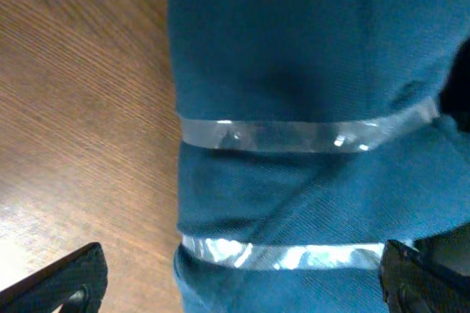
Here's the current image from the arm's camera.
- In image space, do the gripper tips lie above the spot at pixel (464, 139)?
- no
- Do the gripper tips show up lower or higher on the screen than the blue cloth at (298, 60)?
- lower
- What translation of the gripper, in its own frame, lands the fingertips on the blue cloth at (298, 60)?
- right: 2.0 cm / up: 5.8 cm / forward: 3.7 cm
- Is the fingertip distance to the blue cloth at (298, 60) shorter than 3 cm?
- no
